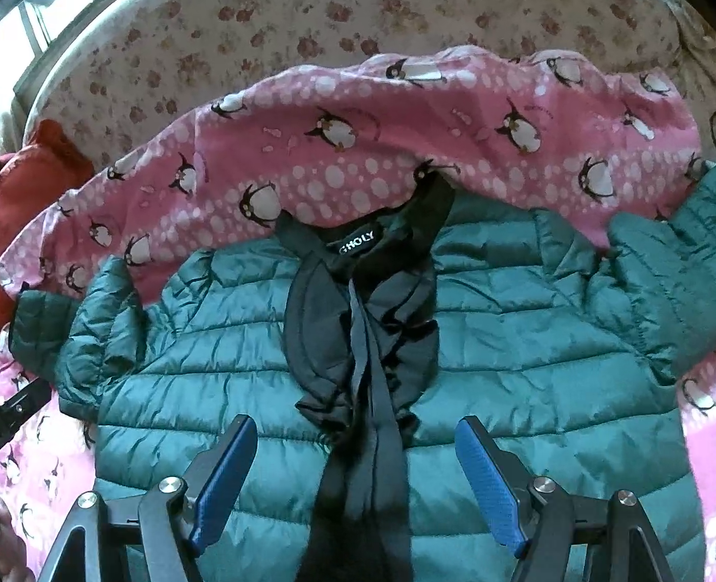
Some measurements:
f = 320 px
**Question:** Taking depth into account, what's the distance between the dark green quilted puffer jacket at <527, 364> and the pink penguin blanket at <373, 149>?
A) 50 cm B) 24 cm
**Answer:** B

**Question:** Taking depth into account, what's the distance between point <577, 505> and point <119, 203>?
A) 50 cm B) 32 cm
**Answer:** A

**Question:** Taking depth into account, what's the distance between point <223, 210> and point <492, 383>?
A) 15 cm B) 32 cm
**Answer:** B

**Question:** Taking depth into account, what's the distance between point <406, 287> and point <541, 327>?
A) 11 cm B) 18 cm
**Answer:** A

